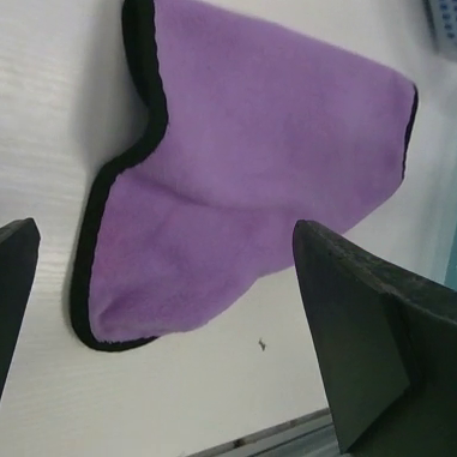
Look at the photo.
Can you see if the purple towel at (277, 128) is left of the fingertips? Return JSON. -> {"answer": false}
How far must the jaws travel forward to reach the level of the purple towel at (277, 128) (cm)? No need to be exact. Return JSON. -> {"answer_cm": 14}
